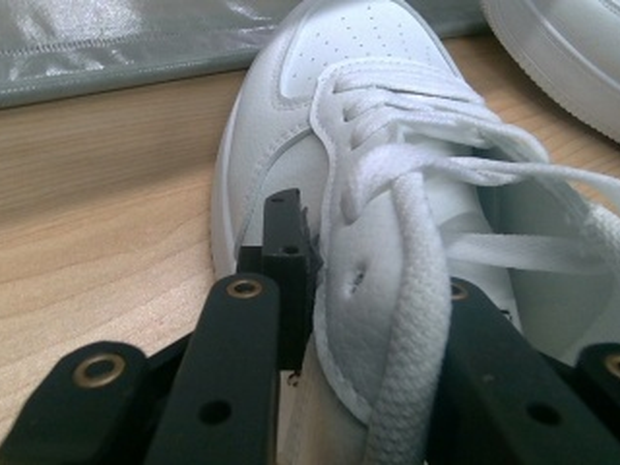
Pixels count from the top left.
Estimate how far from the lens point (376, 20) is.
About 177mm

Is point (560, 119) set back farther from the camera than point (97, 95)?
Yes

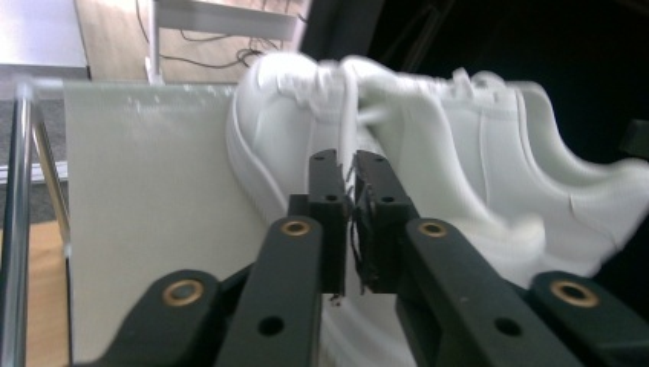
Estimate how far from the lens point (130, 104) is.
About 259mm

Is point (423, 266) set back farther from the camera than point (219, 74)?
No

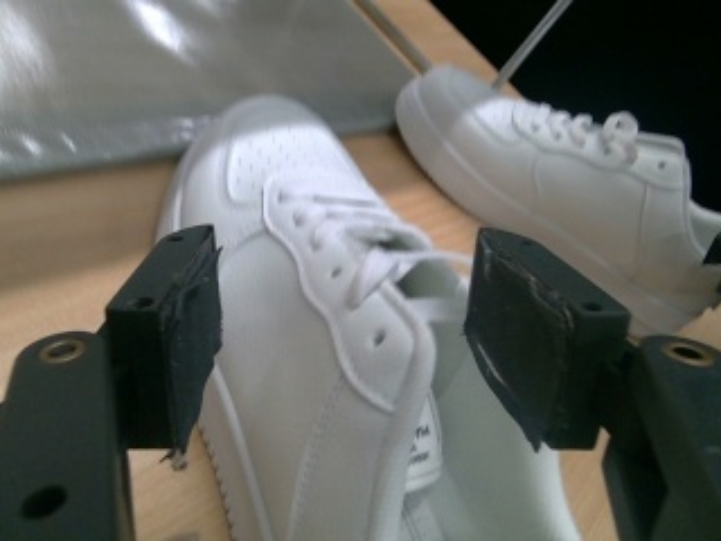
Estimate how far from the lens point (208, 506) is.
About 172mm

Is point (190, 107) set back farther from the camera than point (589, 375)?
Yes

